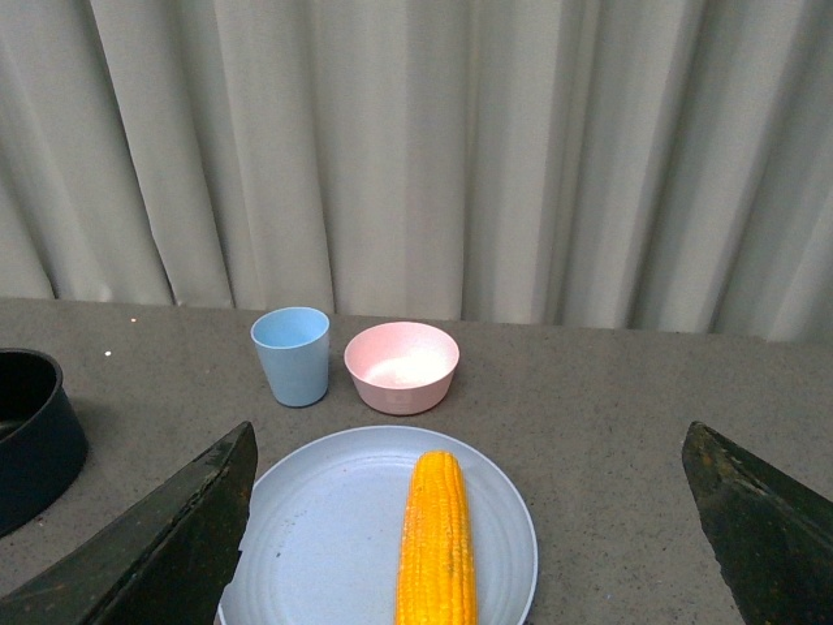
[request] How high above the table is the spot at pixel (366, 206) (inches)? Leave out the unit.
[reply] 6.0
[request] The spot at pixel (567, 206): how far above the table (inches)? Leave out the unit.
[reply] 5.7
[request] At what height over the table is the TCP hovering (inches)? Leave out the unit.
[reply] 11.2
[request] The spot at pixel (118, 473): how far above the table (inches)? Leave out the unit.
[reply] 0.0
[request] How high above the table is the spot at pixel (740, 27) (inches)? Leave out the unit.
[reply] 13.4
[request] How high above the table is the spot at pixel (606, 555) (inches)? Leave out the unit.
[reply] 0.0
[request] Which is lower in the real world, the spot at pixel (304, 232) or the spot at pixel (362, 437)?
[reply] spot at pixel (362, 437)
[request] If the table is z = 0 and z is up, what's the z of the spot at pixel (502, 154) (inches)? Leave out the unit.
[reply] 8.4
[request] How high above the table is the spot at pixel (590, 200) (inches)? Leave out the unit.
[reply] 6.1
